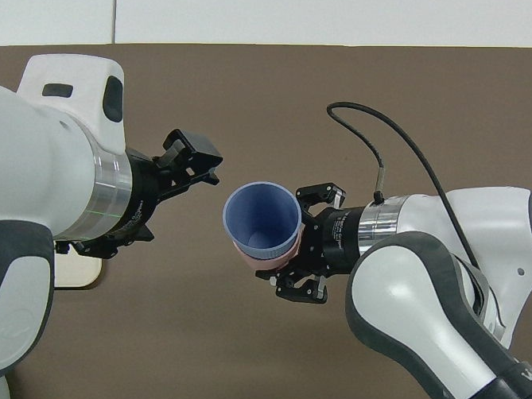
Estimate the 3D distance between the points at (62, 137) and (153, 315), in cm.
55.9
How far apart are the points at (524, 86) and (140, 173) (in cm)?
69.7
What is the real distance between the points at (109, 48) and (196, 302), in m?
0.446
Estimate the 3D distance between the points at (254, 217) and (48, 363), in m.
0.441
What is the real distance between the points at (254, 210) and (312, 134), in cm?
29.2
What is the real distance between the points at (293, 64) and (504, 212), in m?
0.560
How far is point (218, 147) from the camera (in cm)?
88.3
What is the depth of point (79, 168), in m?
0.333
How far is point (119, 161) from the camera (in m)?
0.374
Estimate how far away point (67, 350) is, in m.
0.843
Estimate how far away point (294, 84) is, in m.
0.892
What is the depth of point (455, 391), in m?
0.372
